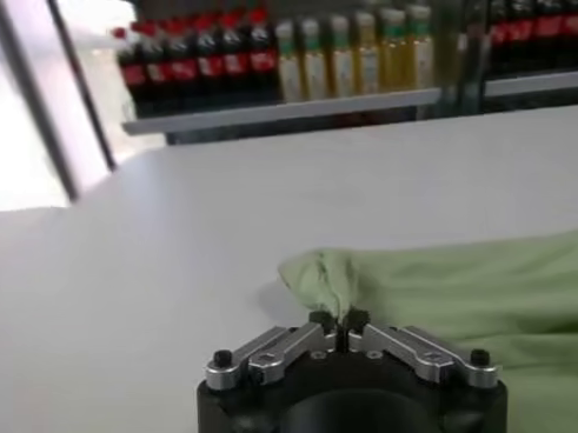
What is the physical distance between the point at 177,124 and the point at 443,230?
3.135 feet

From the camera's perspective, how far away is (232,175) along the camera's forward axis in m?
0.48

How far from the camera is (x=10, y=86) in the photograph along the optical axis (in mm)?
1775

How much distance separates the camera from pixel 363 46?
1.02 metres

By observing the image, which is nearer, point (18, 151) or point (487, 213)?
point (487, 213)

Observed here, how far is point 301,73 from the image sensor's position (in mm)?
1058

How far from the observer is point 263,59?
1042 mm

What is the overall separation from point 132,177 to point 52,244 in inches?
6.10

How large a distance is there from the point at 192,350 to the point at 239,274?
7.6cm

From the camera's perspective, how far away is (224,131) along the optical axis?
135.1 cm

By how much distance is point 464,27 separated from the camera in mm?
883

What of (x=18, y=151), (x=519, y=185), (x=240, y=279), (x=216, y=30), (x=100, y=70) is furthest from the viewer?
(x=18, y=151)

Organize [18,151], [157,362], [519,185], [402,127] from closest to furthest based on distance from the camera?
[157,362] < [519,185] < [402,127] < [18,151]

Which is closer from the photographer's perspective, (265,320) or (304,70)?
(265,320)

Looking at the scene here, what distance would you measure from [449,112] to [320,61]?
37.6 centimetres

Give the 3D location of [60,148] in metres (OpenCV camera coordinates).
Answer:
(-1.054, -0.312, 1.864)

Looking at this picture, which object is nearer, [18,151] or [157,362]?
[157,362]

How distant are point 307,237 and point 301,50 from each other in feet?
2.80

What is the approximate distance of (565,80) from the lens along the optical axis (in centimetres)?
99.8

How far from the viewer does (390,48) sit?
1020mm

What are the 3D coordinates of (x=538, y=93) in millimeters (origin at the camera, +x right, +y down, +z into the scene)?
(833, -410, 1225)

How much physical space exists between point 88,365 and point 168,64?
97.6cm

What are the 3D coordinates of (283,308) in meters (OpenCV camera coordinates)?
(-0.004, 0.062, 0.262)
